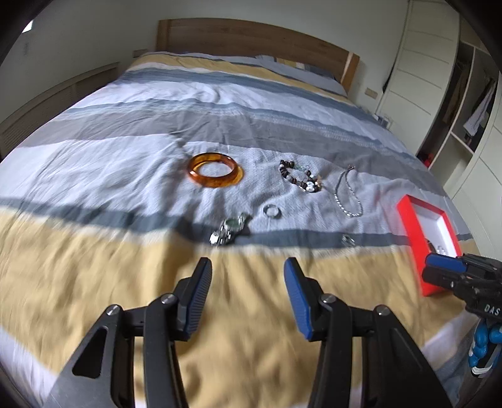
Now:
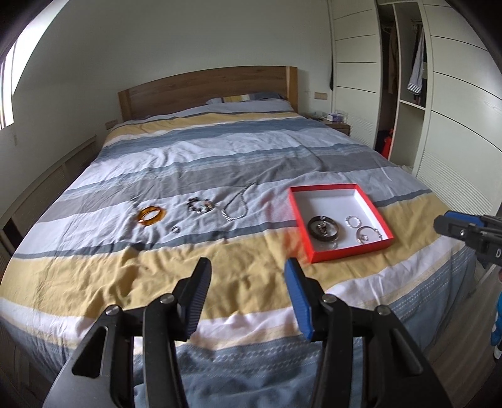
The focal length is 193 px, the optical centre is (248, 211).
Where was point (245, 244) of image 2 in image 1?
[378, 261]
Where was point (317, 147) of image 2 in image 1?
[390, 148]
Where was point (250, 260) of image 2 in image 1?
[386, 289]
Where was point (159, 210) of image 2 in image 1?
[231, 165]
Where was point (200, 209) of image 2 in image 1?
[304, 184]
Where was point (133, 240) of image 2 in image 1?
[181, 212]
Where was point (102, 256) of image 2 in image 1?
[105, 236]
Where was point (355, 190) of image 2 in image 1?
[441, 217]
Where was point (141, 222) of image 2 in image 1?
[196, 177]
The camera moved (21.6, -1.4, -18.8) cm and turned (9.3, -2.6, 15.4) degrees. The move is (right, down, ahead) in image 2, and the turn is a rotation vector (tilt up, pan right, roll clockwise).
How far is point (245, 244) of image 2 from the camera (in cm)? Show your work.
In image 1: (378, 261)
Lens distortion: too large to triangulate
Depth by eye ≈ 38.9 cm
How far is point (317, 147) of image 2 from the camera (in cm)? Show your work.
In image 1: (390, 148)
Lens distortion: too large to triangulate
Depth by eye ≈ 80.9 cm
